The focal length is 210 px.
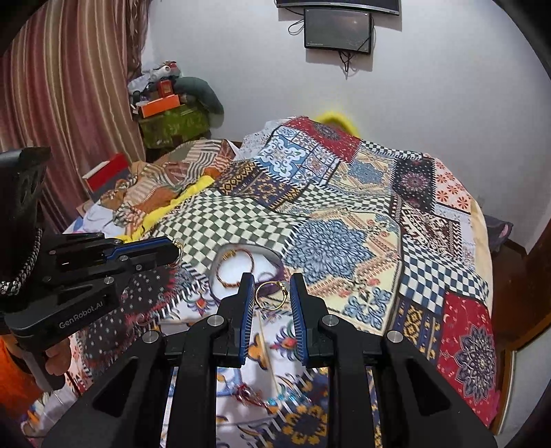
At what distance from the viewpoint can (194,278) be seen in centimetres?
30.1

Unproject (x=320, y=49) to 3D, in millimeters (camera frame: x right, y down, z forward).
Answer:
(301, -1041, 889)

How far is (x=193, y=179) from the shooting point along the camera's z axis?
0.91m

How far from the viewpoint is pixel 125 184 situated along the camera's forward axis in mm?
789

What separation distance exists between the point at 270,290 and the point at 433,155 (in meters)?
1.40

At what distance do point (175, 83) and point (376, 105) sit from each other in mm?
1347

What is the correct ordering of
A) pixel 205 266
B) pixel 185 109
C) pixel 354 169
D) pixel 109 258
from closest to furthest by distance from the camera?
pixel 109 258 < pixel 205 266 < pixel 354 169 < pixel 185 109

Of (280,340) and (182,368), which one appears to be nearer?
(182,368)

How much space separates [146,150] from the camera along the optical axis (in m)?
1.54

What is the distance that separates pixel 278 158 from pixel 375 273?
40.2cm

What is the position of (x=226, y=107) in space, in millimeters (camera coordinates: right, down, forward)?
(-331, -958, 1477)

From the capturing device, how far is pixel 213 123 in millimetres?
1637

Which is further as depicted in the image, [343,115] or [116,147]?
[116,147]

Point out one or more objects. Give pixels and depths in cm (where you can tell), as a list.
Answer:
- tin (276, 258): 27.8 cm
- red-and-gold bracelet (235, 267)
- quilt (344, 241): 30.8 cm

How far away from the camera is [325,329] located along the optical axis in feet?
0.23

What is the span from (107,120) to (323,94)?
1637mm

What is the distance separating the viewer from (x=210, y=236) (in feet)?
1.14

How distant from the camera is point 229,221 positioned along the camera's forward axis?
14.61 inches
